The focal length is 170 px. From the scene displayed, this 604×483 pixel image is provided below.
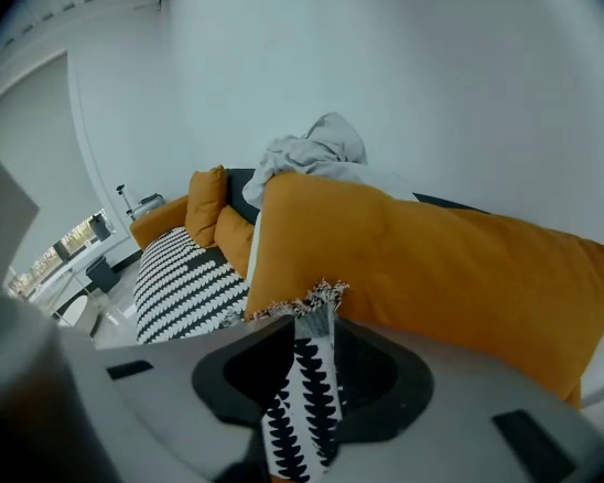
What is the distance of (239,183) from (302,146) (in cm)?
44.9

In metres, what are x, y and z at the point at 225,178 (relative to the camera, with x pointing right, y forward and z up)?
(-0.336, 0.665, 0.272)

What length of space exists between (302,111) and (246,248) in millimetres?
398

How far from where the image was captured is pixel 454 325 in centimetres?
9.1

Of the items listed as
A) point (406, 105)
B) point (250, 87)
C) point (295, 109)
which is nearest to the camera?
point (406, 105)

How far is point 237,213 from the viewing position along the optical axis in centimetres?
65.0

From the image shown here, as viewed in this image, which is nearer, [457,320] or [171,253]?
[457,320]

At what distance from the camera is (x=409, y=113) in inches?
7.10

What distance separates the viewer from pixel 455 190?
18.5 cm

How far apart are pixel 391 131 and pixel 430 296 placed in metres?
0.251

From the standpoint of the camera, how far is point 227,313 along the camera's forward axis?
42.6cm

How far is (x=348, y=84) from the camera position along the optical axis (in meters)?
0.216

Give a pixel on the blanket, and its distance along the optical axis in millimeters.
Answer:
[185, 280], 557 millimeters

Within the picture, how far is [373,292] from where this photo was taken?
0.134 meters

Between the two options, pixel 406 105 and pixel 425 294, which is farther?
pixel 406 105

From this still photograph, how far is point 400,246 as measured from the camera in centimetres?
12.2

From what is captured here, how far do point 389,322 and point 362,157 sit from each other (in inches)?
10.63

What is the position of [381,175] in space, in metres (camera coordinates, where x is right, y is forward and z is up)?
(0.125, 0.232, 0.103)
